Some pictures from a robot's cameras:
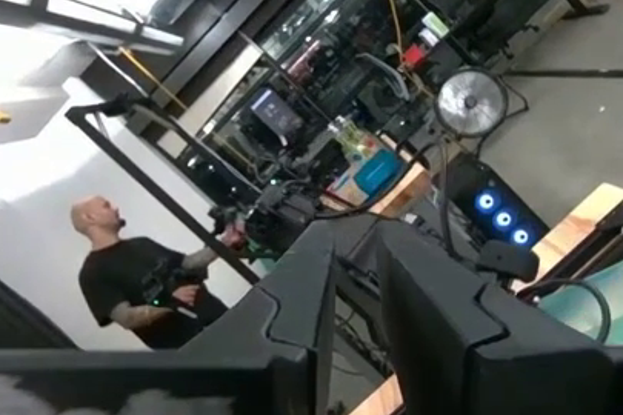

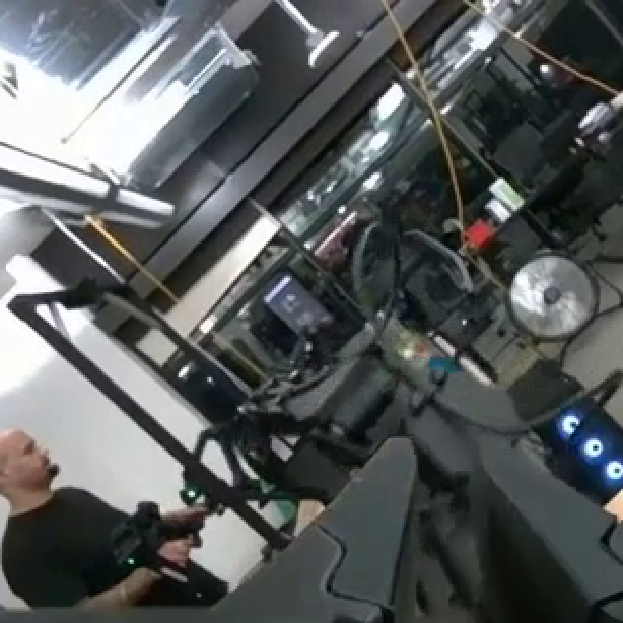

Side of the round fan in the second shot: right.
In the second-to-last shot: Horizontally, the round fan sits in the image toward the right.
